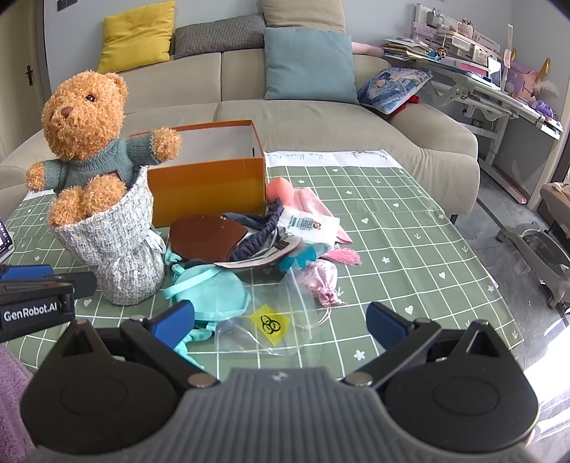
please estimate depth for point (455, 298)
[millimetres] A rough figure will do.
339 millimeters
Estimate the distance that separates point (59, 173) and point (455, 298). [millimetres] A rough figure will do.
568 millimeters
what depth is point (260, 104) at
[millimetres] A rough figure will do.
975 millimeters
